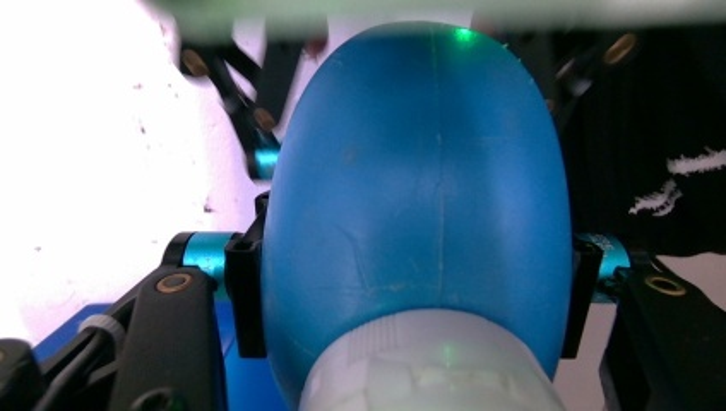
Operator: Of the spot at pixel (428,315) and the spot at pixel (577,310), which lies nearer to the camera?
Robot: spot at pixel (428,315)
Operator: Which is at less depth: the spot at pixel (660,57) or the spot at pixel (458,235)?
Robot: spot at pixel (458,235)
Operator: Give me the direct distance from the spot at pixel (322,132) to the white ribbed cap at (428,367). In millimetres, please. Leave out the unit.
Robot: 45
